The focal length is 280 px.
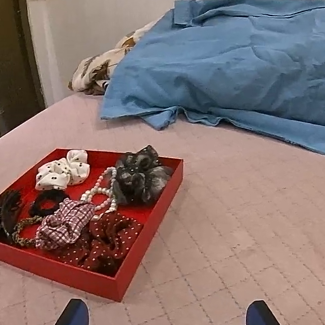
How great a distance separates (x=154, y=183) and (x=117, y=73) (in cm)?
49.2

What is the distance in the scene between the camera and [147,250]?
30.0 cm

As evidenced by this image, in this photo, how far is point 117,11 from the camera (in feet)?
3.285

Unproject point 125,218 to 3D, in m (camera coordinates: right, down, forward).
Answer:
(-0.043, 0.064, 0.312)

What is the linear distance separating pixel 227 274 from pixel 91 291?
14.2 centimetres

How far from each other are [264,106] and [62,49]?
100.6 cm

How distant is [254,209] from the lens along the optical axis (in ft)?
1.180

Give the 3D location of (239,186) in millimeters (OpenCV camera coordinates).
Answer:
(117, 35, 410)

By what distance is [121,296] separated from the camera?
23.8 cm

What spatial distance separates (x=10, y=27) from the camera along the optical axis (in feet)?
3.233

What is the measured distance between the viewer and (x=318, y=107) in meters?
0.542

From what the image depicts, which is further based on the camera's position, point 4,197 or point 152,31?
point 152,31

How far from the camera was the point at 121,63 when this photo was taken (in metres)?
0.765

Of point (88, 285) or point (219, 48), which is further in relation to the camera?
point (219, 48)

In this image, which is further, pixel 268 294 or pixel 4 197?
pixel 4 197

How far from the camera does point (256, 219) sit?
341 mm

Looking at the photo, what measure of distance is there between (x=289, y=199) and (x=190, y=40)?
566 millimetres
